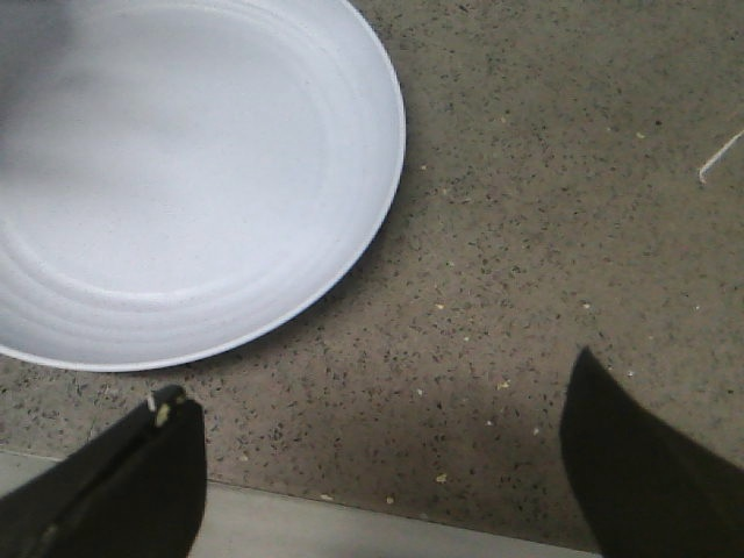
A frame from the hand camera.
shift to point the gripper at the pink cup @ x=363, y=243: Not in frame.
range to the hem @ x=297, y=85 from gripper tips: Not in view.
pixel of the plate: x=176, y=174
